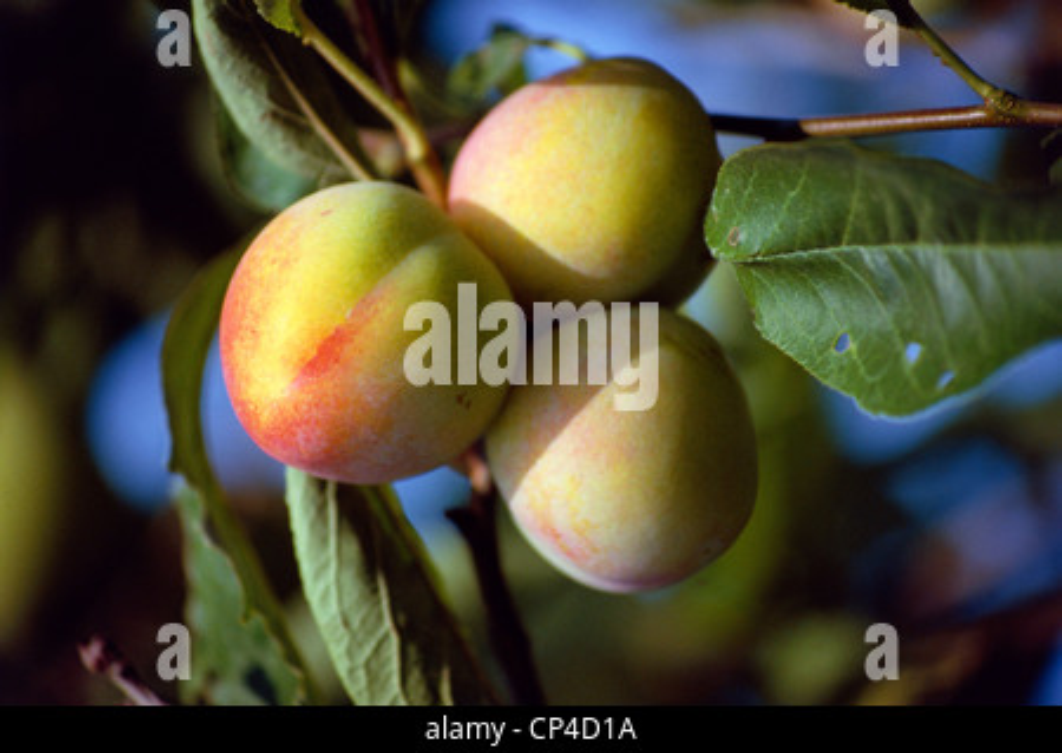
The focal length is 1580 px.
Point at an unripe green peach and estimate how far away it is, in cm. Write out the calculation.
Pixel: (352, 336)
Edges: (350, 482), (355, 185)
Size in the image = √((355 − 350)² + (482 − 185)²) = 297 px
Real size ≈ 4.6 cm
Distance from the camera = focal length × real size ÷ size in the image = 1580 × 4.6 ÷ 297 = 24.5 cm
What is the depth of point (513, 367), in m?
0.261
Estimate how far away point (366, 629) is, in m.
0.284
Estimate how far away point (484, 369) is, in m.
0.251
